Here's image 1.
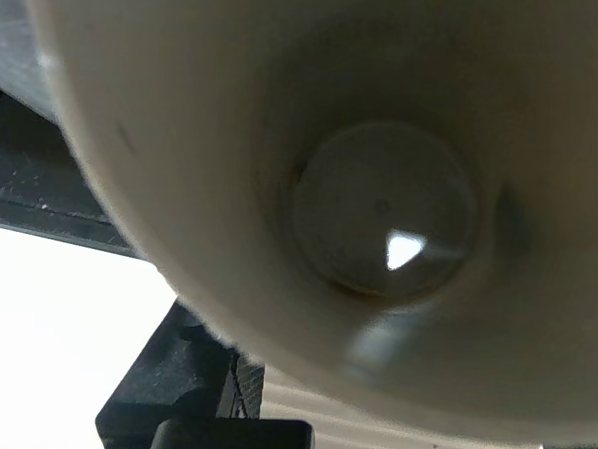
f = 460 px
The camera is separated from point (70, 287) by 14.7 centimeters.
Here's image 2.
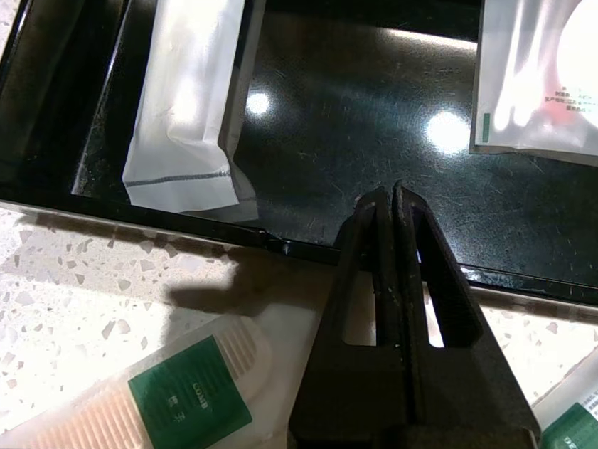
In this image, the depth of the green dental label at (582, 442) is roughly 13.0 centimeters.
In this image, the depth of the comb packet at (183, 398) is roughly 13.9 centimeters.
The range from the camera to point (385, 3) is 17.7 centimeters.
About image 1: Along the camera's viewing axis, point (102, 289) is 14.7 centimeters out.
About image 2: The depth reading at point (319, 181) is 16.1 centimeters.
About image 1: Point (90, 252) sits 15.1 centimeters from the camera.
